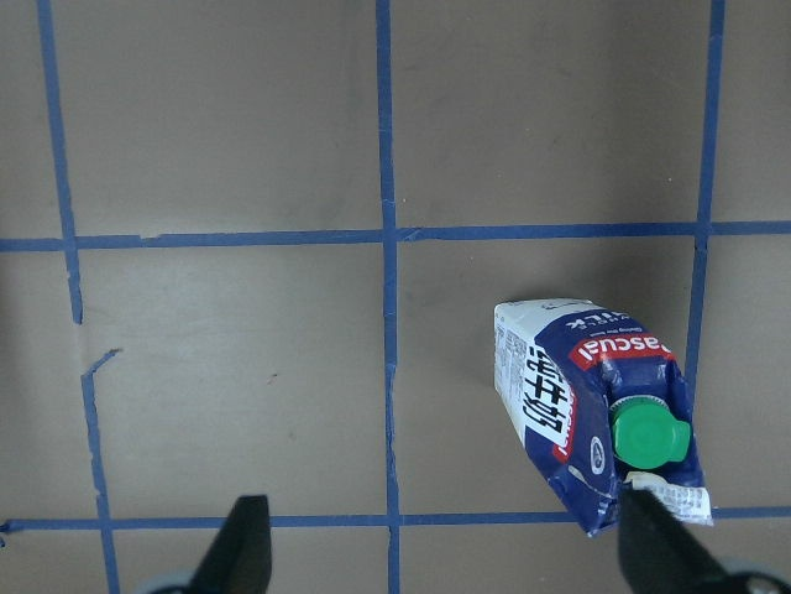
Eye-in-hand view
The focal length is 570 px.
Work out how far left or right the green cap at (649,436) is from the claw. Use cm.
10.4 cm to the right
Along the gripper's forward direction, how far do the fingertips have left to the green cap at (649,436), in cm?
~10.3 cm
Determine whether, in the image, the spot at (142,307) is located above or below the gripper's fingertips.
above
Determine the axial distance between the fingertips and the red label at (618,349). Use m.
~0.127 m
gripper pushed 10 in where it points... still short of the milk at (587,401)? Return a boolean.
false
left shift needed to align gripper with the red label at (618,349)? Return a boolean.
false
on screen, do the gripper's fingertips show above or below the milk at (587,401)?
below
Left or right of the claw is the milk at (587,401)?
right
